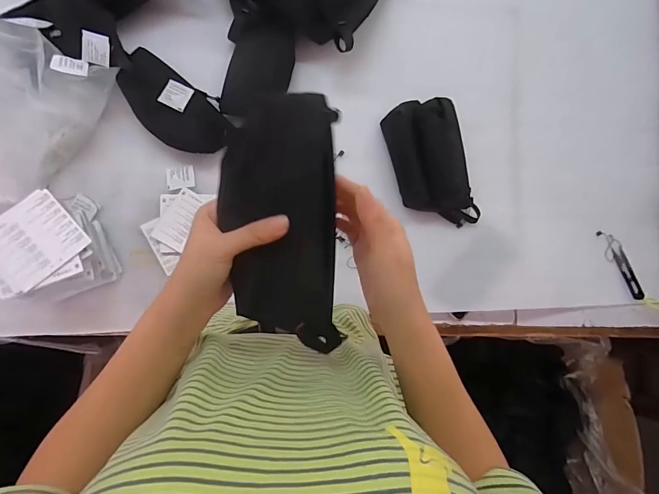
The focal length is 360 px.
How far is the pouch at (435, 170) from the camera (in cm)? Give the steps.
Endpoints: (425, 100), (459, 227)
Physical span ≈ 22.4 cm
Span in pixels = √((459 - 425)² + (227 - 100)²) = 131 px
Distance from the camera = focal length · physical span / span in pixels = 360 · 22.4 / 131 = 61.6 cm
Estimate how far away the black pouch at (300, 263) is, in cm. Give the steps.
Endpoints: (302, 92), (307, 347)
Physical span ≈ 20.9 cm
Span in pixels = √((307 - 302)² + (347 - 92)²) = 255 px
Distance from the camera = focal length · physical span / span in pixels = 360 · 20.9 / 255 = 29.5 cm
